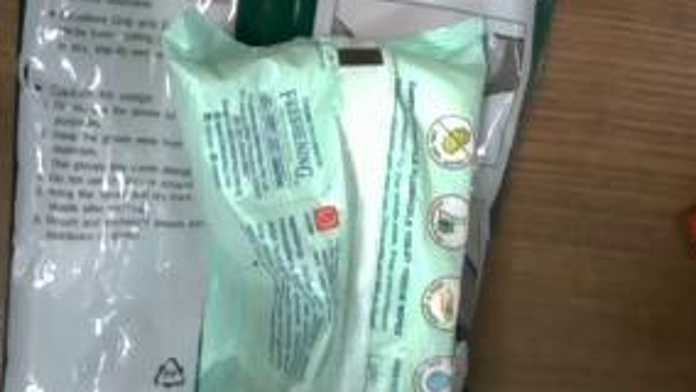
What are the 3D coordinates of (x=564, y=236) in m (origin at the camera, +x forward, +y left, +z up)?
(0.235, -0.064, -0.011)

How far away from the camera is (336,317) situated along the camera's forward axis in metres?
0.183

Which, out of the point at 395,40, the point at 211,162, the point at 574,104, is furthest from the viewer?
the point at 574,104

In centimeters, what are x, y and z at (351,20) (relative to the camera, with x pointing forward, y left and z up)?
(19.7, -0.1, 4.4)

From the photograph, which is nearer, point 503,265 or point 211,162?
point 211,162

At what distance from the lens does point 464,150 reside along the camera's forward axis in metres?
0.190

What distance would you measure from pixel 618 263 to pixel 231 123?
12.9 centimetres

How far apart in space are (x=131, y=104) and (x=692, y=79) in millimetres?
157

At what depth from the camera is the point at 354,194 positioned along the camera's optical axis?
183 mm

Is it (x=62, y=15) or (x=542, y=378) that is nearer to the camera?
(x=62, y=15)

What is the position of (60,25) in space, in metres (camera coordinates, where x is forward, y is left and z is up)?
(0.187, 0.068, 0.041)

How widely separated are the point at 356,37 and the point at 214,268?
0.067 meters

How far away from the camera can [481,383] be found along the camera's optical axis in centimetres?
24.2

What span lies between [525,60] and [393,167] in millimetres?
51

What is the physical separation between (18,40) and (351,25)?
87mm

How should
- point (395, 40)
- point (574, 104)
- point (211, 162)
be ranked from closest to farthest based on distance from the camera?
point (211, 162) < point (395, 40) < point (574, 104)

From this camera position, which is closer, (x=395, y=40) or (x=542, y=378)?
(x=395, y=40)

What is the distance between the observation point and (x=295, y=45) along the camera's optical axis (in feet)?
0.595

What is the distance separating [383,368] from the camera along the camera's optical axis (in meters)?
0.191

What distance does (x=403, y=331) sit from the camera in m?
0.189

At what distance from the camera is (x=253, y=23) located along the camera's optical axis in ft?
0.641

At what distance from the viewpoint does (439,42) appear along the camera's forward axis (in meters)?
0.197

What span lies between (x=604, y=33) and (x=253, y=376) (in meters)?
0.133
